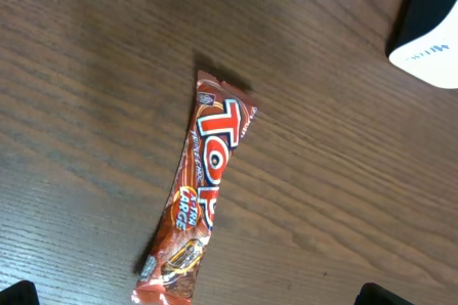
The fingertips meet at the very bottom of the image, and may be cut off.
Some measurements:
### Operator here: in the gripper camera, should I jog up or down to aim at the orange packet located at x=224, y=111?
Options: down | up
up

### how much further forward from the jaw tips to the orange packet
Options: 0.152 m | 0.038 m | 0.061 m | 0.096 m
0.152 m

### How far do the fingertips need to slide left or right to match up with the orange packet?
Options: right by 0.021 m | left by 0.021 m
right by 0.021 m

